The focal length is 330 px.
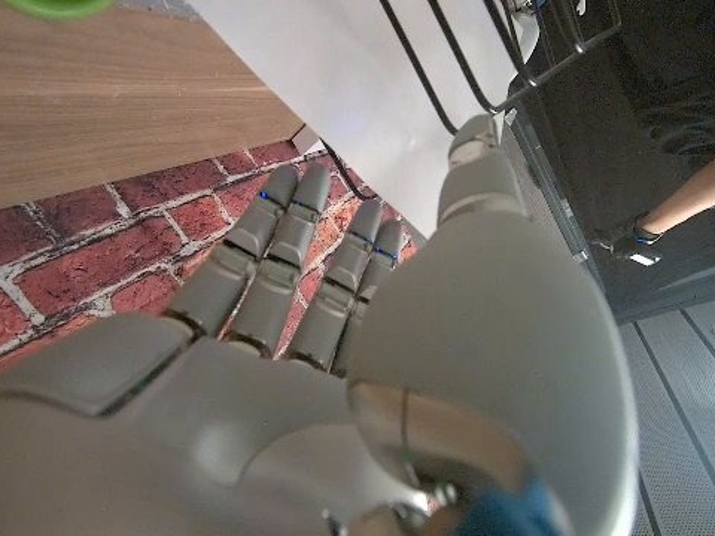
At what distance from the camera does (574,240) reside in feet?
6.093

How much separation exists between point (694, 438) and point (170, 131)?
6.043ft

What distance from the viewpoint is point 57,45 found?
0.762 ft

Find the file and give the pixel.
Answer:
[353, 90]

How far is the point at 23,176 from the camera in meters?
0.316

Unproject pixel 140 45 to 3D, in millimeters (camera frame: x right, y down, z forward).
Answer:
(-184, -174, 281)

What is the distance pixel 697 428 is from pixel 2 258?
6.446ft

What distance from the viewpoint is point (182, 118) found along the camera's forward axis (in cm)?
41.5

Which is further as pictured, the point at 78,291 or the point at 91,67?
the point at 78,291

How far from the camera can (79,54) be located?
0.820 ft

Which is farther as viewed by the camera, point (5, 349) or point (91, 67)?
point (5, 349)

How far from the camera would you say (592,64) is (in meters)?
1.519

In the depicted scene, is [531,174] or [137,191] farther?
[531,174]

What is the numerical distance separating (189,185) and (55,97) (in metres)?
0.263

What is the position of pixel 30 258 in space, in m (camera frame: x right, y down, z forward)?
(-0.351, -0.009, 0.344)

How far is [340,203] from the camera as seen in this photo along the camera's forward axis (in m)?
0.881

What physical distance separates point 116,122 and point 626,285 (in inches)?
90.00

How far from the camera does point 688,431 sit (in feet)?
4.196
